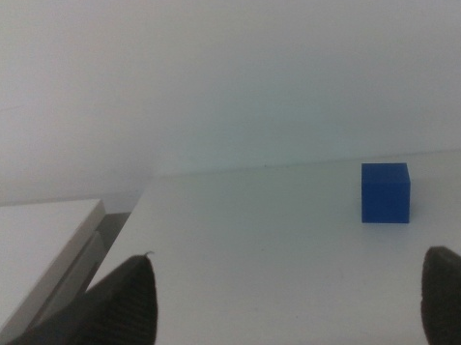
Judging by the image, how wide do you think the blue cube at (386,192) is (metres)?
0.050m

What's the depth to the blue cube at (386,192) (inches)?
18.5in

